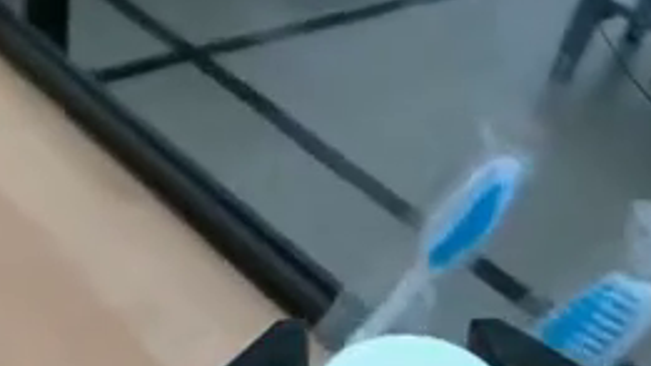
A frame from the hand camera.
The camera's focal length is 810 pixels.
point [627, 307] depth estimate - 0.17m
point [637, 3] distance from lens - 2.68m
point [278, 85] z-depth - 2.22m
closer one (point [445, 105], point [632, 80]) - Point [445, 105]
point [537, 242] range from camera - 1.90m
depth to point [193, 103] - 2.06m
